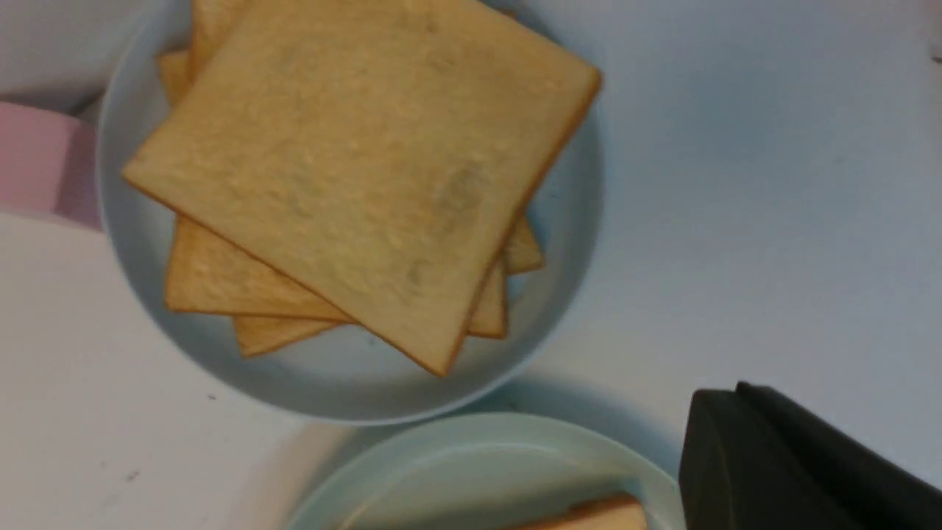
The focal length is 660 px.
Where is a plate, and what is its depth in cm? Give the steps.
Pixel: (479, 472)
Edges: (338, 471), (662, 471)
Size in pixels = 662 - 338 = 324 px
Real size ~ 11.9 cm
Distance from the camera = focal length * real size / size in pixels = 660 * 11.9 / 324 = 24.2 cm
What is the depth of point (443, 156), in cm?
22.7
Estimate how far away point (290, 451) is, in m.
0.254
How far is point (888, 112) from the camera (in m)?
0.282
